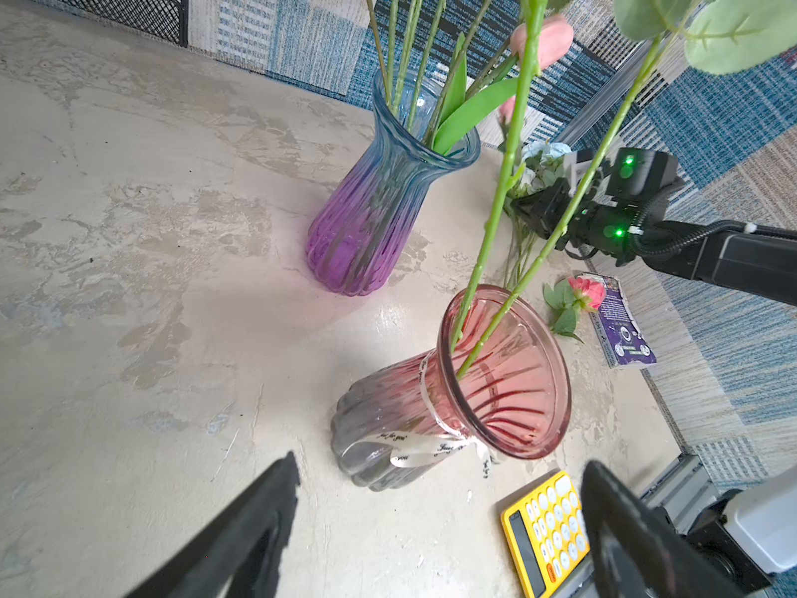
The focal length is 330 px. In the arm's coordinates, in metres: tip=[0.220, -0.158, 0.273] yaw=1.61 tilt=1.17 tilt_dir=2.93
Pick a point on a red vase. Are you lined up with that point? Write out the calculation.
Red vase: pixel (497, 377)
Spot straight below the gripper: (273, 531)
Gap right in the image ≈ 0.105 m
Gap up in the image ≈ 0.084 m
Image right, in the arm's axes = (cos(yaw), sin(yaw)) = (cos(1.61), sin(1.61)) = (-0.039, 0.999)
Image up, in the arm's axes = (-sin(yaw), cos(yaw)) = (-0.999, -0.039)
Move = gap right × image right + gap up × image up = 0.105 × (-0.039, 0.999) + 0.084 × (-0.999, -0.039) = (-0.088, 0.102) m
New position = tip + move = (0.220, -0.158) + (-0.088, 0.102) = (0.132, -0.056) m
Length of the move = √((-0.088)² + 0.102²) = 0.135 m
Lined up (within 0.02 m)? 0.135 ≥ 0.02, so no
